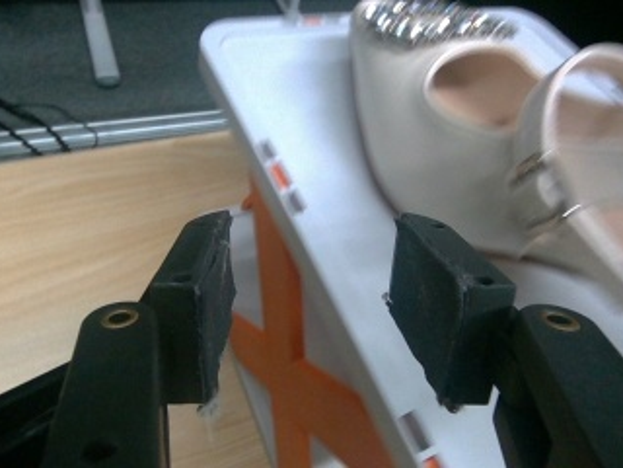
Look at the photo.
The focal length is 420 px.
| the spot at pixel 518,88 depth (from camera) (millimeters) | 180 |
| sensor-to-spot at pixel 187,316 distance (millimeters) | 69 |
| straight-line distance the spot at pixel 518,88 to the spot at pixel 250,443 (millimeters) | 241 |
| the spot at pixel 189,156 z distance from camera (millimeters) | 376 |
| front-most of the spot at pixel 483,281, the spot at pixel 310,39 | spot at pixel 483,281 |
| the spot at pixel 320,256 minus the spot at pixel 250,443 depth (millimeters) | -119 |
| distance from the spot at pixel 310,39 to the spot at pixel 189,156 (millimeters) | 198 |
